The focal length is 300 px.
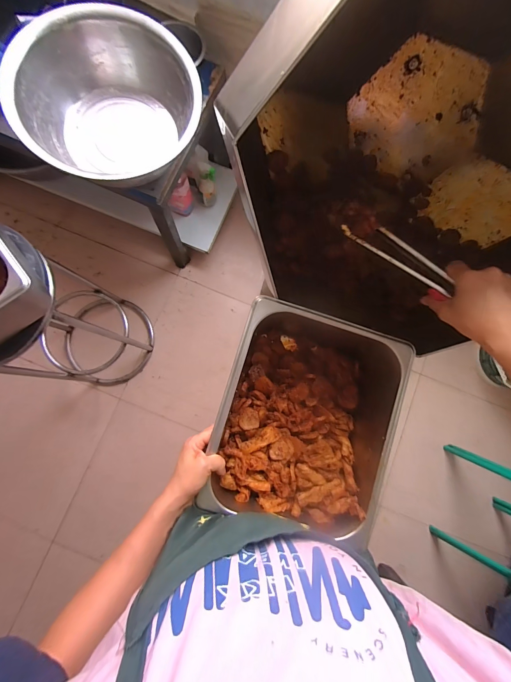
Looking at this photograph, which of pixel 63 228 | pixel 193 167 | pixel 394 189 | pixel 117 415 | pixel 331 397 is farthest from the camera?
pixel 63 228

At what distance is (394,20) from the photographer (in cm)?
46.3

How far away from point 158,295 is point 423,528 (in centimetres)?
147.7

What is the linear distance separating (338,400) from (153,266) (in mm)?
1087

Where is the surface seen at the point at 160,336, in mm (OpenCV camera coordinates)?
(-411, -19, 1302)

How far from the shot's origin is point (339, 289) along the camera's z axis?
2.057 ft

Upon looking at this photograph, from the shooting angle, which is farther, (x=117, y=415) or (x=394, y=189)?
(x=117, y=415)

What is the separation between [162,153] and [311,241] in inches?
24.57

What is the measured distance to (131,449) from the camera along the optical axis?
1201mm

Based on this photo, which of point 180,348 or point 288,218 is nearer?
point 288,218

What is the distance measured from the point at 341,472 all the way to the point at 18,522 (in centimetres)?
150.0

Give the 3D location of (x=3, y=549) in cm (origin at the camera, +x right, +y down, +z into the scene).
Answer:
(-112.4, 92.9, 134.1)

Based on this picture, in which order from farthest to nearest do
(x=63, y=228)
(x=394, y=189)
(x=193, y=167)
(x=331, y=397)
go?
1. (x=63, y=228)
2. (x=193, y=167)
3. (x=394, y=189)
4. (x=331, y=397)

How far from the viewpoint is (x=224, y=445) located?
0.491m

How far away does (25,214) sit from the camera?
1347 millimetres

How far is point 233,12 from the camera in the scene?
2.769 ft

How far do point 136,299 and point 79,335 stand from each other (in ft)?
0.909

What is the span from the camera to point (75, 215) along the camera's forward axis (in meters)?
1.392

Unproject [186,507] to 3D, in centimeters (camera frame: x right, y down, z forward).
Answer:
(-9.5, 22.9, 41.5)

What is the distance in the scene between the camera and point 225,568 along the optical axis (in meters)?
0.238

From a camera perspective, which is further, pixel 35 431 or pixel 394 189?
pixel 35 431

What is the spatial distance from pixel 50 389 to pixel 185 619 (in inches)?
52.45

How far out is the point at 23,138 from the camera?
2.313ft
